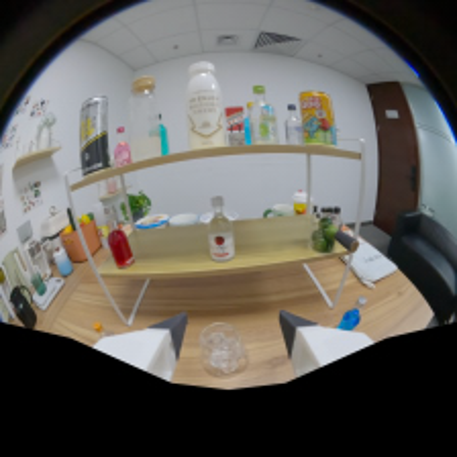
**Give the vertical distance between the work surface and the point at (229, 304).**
0 mm.

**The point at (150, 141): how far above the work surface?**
356 mm.

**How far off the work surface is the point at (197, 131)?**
358 mm.

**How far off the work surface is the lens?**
319 mm.

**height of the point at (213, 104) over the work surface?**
395 mm.

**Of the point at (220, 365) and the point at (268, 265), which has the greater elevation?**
The point at (268, 265).

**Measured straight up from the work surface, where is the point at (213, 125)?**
362 mm.

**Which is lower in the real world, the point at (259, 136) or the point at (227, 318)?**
The point at (227, 318).

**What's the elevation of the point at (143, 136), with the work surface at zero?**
366 mm.

